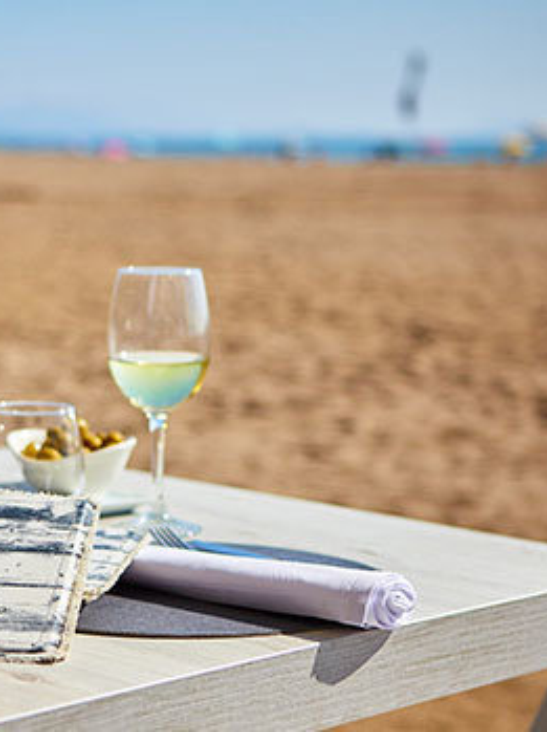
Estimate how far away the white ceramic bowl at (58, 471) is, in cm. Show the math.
Edge pixels: (6, 440), (132, 452)
Physical span ≈ 10.7 cm
Apparent span = √((132 − 6)² + (452 − 440)²) = 127 px
Focal length ≈ 1500 px
Distance from the camera = focal length × physical span ÷ apparent span = 1500 × 10.7 ÷ 127 = 126.4 cm
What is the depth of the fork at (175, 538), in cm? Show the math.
Edge pixels: (150, 535), (192, 540)
Physical span ≈ 3.4 cm
Apparent span = √((192 − 150)² + (540 − 535)²) = 42 px
Distance from the camera = focal length × physical span ÷ apparent span = 1500 × 3.4 ÷ 42 = 121.4 cm
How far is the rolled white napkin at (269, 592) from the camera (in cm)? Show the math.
Edge pixels: (126, 571), (416, 605)
Physical span ≈ 20.3 cm
Apparent span = √((416 − 126)² + (605 − 571)²) = 292 px
Distance from the camera = focal length × physical span ÷ apparent span = 1500 × 20.3 ÷ 292 = 104.3 cm
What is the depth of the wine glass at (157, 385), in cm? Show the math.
Edge pixels: (157, 265), (157, 532)
Physical span ≈ 23.9 cm
Apparent span = 532 − 265 = 267 px
Distance from the camera = focal length × physical span ÷ apparent span = 1500 × 23.9 ÷ 267 = 134.3 cm
